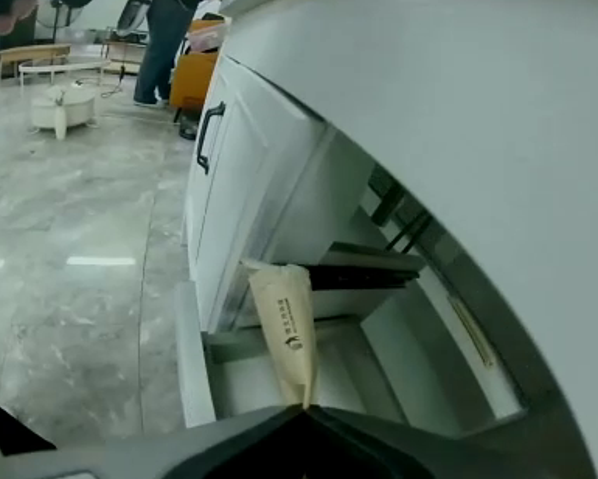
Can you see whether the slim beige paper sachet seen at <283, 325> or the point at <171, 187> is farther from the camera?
the point at <171, 187>
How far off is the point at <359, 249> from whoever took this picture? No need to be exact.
around 23 centimeters
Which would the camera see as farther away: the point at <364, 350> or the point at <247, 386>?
the point at <364, 350>
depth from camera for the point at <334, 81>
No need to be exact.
around 10 centimeters
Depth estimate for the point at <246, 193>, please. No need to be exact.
around 20 centimeters
